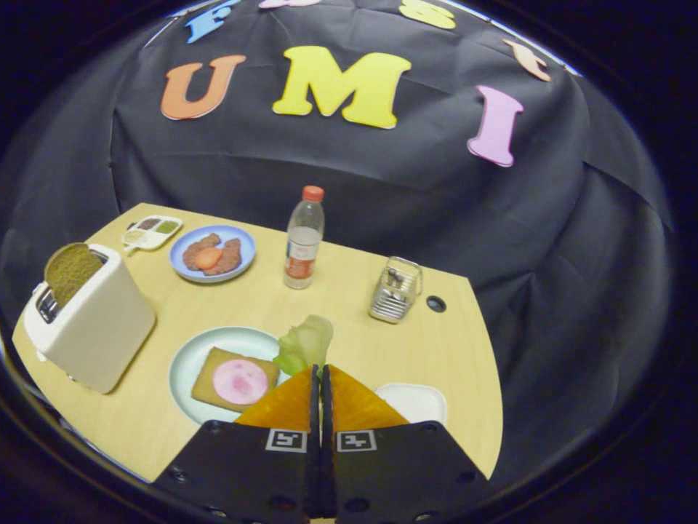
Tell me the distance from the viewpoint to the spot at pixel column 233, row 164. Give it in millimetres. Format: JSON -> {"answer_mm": 616}
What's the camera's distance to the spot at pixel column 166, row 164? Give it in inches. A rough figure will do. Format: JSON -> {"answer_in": 23}
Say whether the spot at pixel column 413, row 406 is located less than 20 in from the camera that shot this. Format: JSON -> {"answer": true}
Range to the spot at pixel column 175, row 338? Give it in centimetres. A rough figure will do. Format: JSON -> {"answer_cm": 29}
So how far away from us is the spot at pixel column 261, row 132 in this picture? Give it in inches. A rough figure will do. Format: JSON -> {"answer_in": 22}
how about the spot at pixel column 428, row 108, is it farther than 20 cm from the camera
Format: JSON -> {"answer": true}
